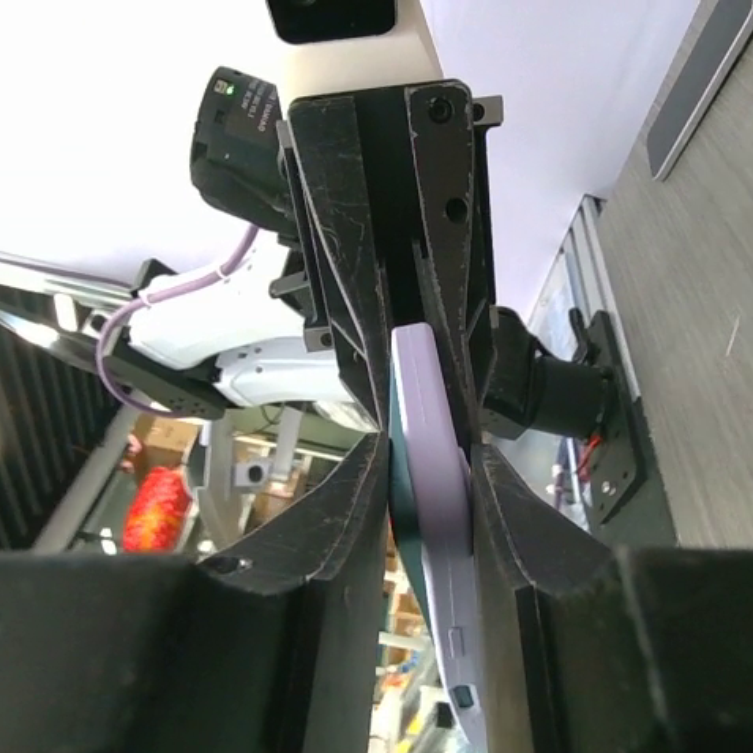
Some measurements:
Query: What is the current distance between the fingertips and the phone at <693, 93>?
A: 44.4 cm
B: 26.4 cm
Result: A
